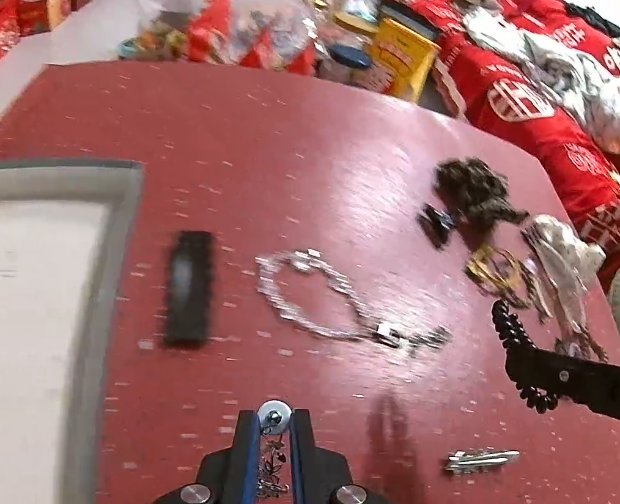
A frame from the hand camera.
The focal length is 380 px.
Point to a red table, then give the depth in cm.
[284, 163], 33.6 cm
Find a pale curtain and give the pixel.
Not found
